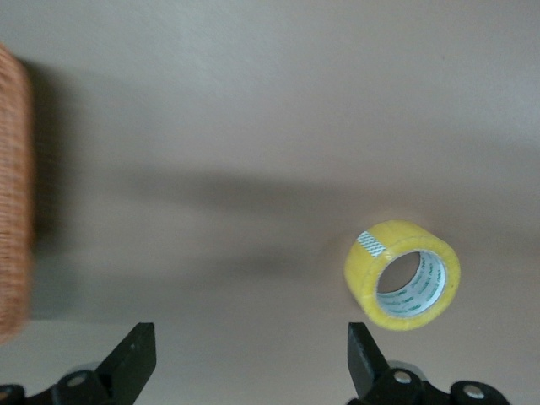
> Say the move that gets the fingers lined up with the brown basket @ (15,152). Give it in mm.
168 mm left, then 94 mm up.
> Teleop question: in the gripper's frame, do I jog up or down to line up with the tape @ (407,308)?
Down.
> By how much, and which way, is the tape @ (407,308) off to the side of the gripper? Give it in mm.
160 mm right.
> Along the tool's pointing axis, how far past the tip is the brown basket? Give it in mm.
68 mm.
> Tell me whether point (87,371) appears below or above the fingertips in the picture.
Below.
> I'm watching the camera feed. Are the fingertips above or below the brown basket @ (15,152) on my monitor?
Below.
